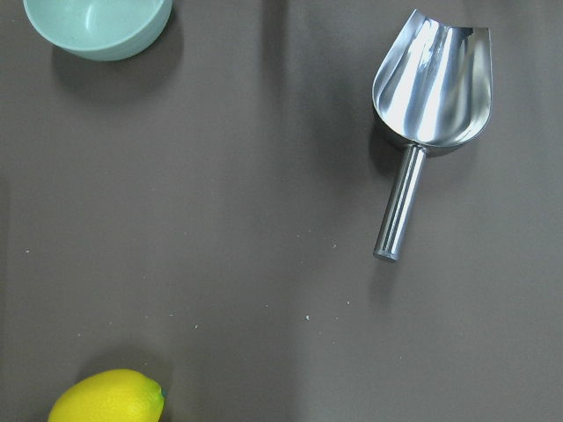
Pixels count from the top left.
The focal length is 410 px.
The spot at <105, 48> is at a depth of 34.6 cm.
Along the camera's viewing axis, the spot at <20, 75> is 40.9 cm out.
Looking through the camera, the spot at <100, 134> is about 39.2 cm away.
The camera's distance to the spot at <223, 39> comes out to 40.0 cm.
The spot at <20, 75> lies at a distance from the spot at <204, 50> of about 18.9 cm.
The z-distance from the camera to the spot at <204, 50> is 39.9 cm.
The estimated depth of the spot at <435, 90> from the camera is 35.6 cm.
The spot at <105, 48> and the spot at <223, 39> sit about 11.2 cm from each other.
